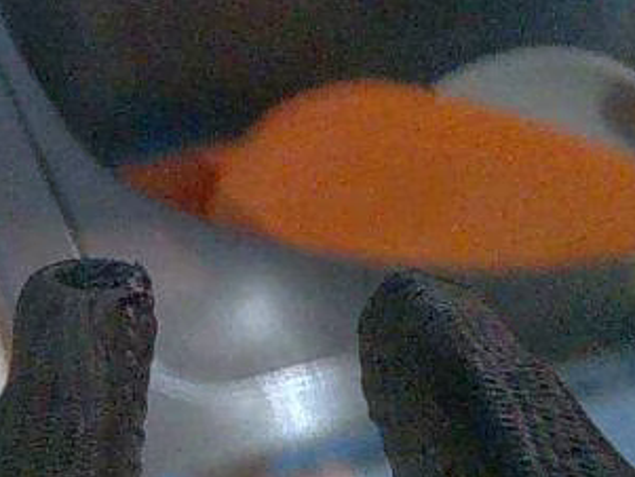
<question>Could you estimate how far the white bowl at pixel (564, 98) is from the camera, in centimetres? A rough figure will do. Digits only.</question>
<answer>51</answer>
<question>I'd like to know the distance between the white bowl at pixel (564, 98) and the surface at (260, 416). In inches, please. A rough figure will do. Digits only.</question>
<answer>15</answer>
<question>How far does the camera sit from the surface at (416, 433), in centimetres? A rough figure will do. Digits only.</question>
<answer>9</answer>
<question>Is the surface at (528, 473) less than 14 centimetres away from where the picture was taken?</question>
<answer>Yes.</answer>
